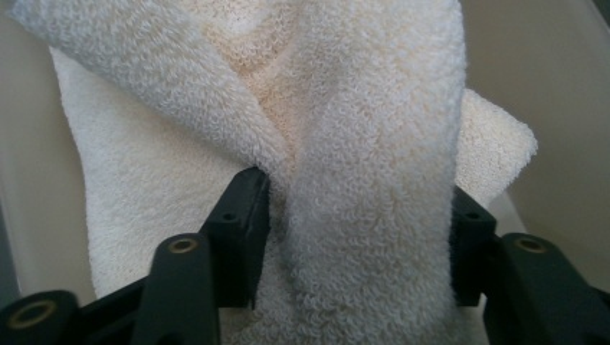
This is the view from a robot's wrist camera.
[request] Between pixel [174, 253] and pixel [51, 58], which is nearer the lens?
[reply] pixel [174, 253]
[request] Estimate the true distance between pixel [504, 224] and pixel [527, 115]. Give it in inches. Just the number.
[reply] 2.3
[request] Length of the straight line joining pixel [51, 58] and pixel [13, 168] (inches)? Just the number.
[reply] 1.9
